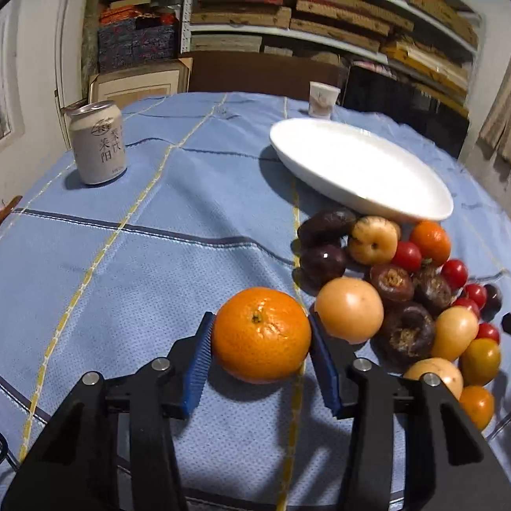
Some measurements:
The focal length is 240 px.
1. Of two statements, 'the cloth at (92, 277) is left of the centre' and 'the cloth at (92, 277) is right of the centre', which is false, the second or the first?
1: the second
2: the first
1: the second
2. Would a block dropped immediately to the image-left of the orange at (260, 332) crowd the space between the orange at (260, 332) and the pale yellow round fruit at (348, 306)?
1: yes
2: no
2: no
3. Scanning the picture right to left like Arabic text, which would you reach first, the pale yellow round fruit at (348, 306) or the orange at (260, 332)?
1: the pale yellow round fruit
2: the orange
1: the pale yellow round fruit
